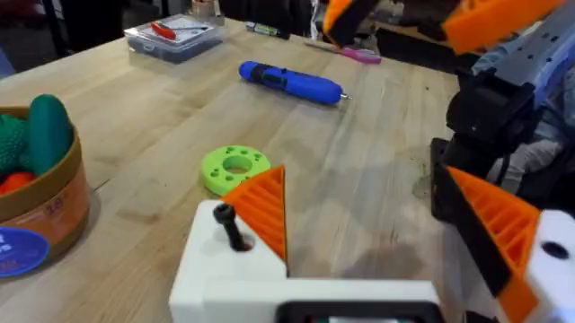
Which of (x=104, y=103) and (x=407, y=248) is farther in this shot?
(x=104, y=103)

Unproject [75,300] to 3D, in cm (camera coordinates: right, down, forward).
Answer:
(-17.5, 11.3, 27.3)

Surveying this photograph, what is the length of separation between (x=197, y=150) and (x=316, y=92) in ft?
0.829

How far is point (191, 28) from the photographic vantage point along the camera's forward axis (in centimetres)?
74.4

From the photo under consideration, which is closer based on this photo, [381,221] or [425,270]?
[425,270]

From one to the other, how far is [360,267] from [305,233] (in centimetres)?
6.9

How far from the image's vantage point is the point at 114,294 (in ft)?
0.924

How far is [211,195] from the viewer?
39.2cm

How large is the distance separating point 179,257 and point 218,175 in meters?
0.113

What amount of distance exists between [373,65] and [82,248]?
748 millimetres

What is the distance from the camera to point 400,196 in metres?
0.440

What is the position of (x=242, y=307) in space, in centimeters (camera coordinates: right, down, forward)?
(-1.7, 5.7, 13.0)

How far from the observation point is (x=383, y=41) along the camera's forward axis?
1.674m

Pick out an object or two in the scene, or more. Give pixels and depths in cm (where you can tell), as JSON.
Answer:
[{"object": "screwdriver", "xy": [292, 82], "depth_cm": 60.8}, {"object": "black screw", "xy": [231, 225]}]

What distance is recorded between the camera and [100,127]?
468mm

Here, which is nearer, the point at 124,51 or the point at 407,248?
the point at 407,248

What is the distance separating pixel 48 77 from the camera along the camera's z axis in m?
0.562

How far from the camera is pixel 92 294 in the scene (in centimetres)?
27.9
